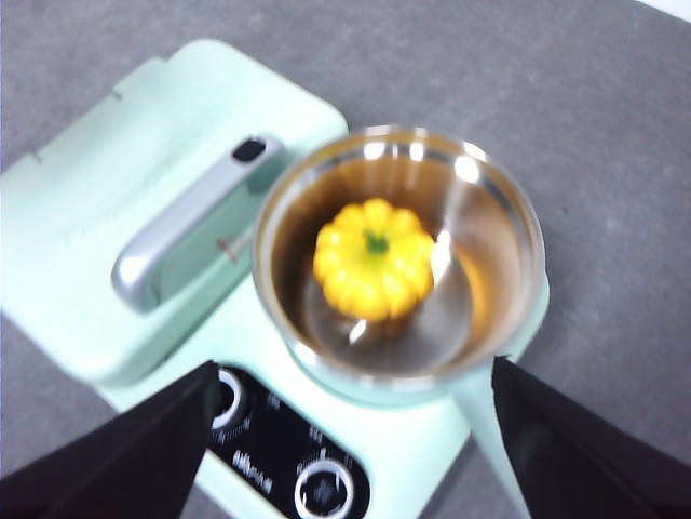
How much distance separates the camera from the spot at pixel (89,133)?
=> About 366 mm
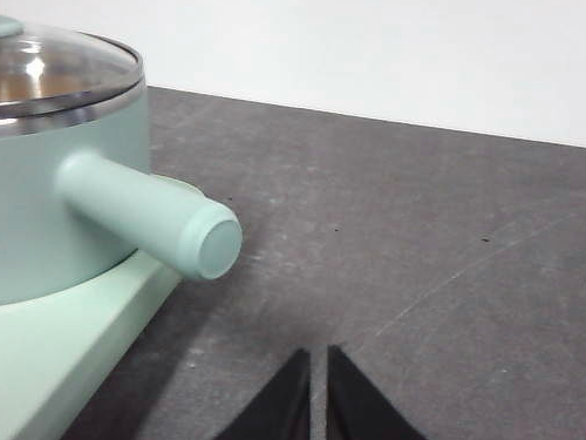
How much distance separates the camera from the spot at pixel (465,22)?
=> About 641 mm
